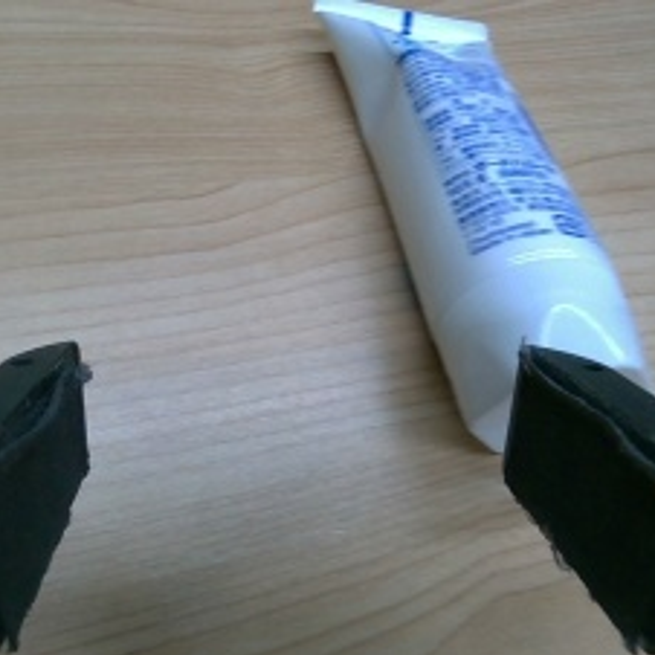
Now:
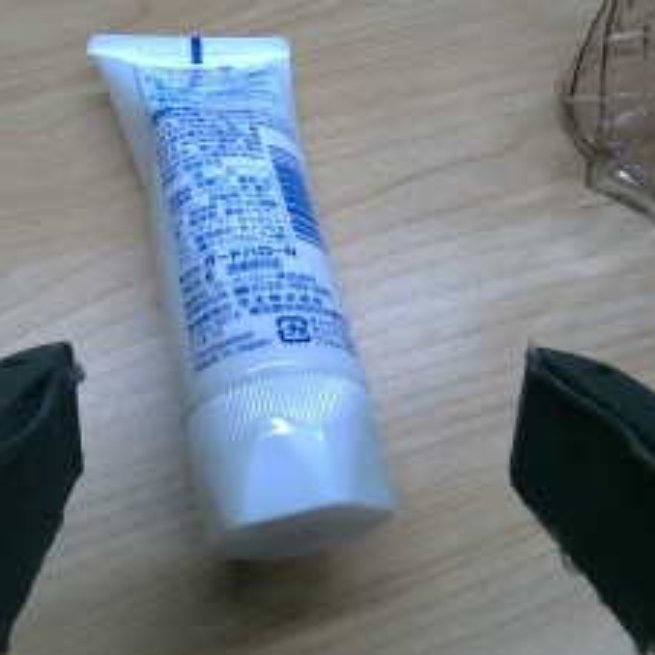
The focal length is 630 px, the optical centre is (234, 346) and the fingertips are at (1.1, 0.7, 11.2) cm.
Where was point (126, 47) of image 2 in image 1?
[350, 8]
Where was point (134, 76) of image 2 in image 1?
[371, 29]
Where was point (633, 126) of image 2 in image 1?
out of view
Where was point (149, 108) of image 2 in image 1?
[393, 52]
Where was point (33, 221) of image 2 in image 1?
[256, 146]
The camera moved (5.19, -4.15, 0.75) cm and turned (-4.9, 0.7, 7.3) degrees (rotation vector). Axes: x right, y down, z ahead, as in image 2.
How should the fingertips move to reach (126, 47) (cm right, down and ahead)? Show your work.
Same point in image 1: (350, 8)
Lens distortion: small
With the camera's turn undone = (350, 8) rotated by (4.9, -0.7, -7.3) degrees = (298, -77)
Shift in x = 298 − 126 = 172 px
Pixels from centre = 298 − 234 = 64 px
Depth = (focal length × move right − pixels from centre × move ahead) / shift = (630 × 5.19 − 64 × 0.75) / 172 = (3269.7 − 48) / 172 = 3221.7 / 172 = 18.7 cm
Right of the camera ≈ -3.3 cm
Down from the camera ≈ -9.0 cm
Offset = (right, down, depth) − fingertips = (-3.3, -9.0, 18.7) − (1.1, 0.7, 11.2) = (-4.4, -9.7, 7.5) cm
If I closed now, would that point be between the fingertips? no
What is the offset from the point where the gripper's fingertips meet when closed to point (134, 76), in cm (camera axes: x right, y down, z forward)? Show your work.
Same point in image 1: (371, 29)
Lens distortion: small
With the camera's turn undone = (371, 29) rotated by (4.9, -0.7, -7.3) degrees = (323, -56)
Shift in x = 323 − 134 = 189 px
Pixels from centre = 323 − 234 = 89 px
Depth = (focal length × move right − pixels from centre × move ahead) / shift = (630 × 5.19 − 89 × 0.75) / 189 = (3269.7 − 66.75) / 189 = 3202.95 / 189 = 16.9 cm
Right of the camera = (x − centre x) × depth / focal length = (134 − 234) × 16.9 / 630 = -2.7 cm
Down from the camera = (y − centre y) × depth / focal length = (76 − 346) × 16.9 / 630 = -7.2 cm
Offset = (right, down, depth) − fingertips = (-2.7, -7.2, 16.9) − (1.1, 0.7, 11.2) = (-3.8, -7.9, 5.7) cm
If I closed now, would that point be between the fingertips? no
